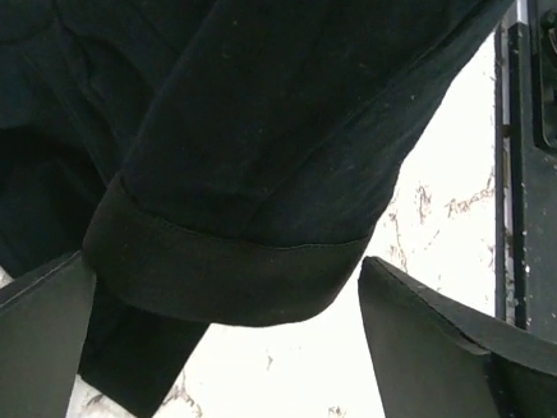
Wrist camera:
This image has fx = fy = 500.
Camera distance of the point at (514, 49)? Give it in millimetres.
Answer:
419mm
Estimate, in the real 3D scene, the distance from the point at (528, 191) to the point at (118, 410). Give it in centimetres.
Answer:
32.3cm
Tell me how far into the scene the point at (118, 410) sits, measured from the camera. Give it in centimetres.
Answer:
23.2cm
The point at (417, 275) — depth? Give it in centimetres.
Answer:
32.3cm
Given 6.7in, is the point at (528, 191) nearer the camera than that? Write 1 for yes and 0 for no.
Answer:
0
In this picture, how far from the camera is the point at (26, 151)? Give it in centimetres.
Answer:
22.5cm
